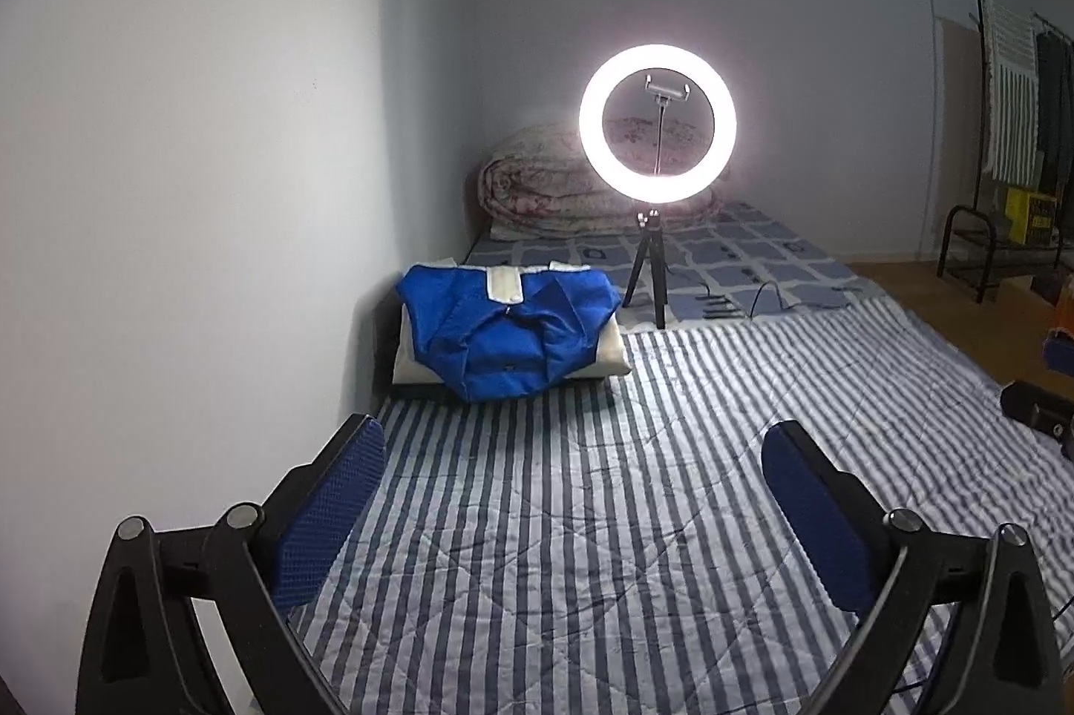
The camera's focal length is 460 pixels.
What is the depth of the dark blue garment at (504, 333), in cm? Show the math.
Real size ~ 24.4 cm
Edge pixels: (412, 332), (598, 336)
Size in pixels = sqrt((598 - 412)**2 + (336 - 332)**2) = 186 px
Depth = focal length * real size / size in pixels = 460 * 24.4 / 186 = 60.3 cm
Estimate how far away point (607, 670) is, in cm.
26.6
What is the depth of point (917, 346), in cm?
65.8
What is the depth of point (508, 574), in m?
0.35
